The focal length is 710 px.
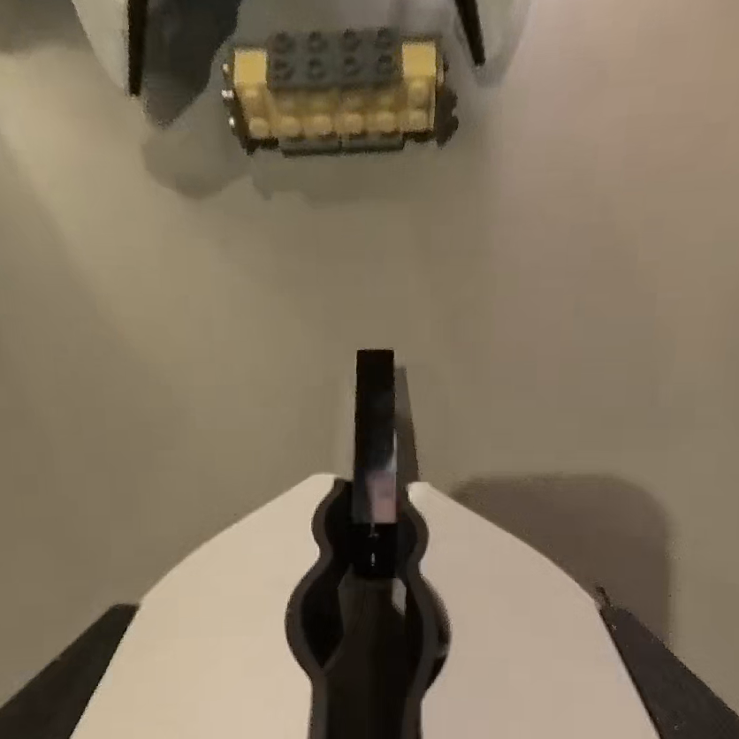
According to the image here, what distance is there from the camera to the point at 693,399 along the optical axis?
0.163 metres

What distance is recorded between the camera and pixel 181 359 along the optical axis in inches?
6.94

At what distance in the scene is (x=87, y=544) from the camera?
153 millimetres

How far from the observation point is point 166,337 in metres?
0.180

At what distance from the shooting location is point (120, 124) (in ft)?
0.707

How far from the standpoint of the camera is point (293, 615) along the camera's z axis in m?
0.087

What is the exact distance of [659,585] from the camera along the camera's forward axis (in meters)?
0.141

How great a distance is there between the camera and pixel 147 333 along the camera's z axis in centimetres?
18.1
